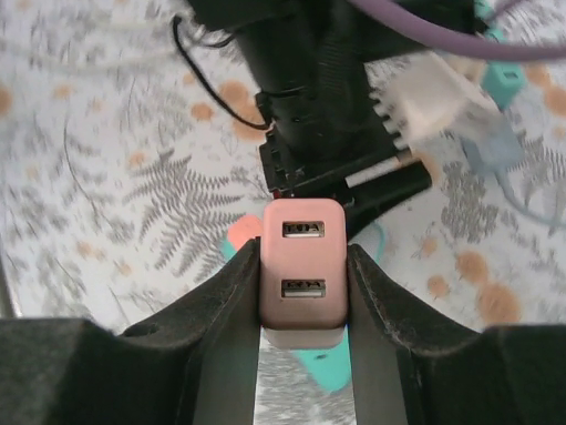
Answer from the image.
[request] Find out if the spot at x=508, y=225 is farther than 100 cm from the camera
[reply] no
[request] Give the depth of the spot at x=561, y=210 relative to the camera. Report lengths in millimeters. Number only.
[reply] 415
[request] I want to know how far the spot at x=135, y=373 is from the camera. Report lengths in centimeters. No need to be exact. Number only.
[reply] 3
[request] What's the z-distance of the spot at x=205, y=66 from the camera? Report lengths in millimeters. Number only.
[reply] 475
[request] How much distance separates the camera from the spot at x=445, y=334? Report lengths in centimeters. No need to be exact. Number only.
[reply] 3
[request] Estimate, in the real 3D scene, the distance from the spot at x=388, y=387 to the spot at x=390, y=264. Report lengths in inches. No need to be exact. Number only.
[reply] 15
